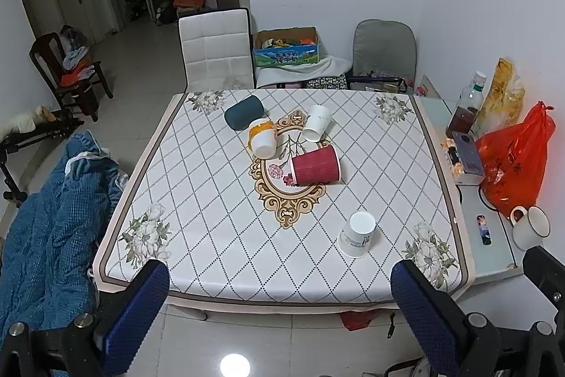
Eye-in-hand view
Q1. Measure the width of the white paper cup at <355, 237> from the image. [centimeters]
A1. 5.9 centimeters

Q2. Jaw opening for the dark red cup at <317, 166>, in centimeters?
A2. 10.6 centimeters

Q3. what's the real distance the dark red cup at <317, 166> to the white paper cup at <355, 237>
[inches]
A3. 7.7 inches

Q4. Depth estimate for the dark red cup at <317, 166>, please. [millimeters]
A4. 630 millimeters

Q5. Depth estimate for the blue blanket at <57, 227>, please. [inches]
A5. 34.8 inches

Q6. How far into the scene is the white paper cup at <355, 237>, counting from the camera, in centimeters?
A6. 50.7 centimeters

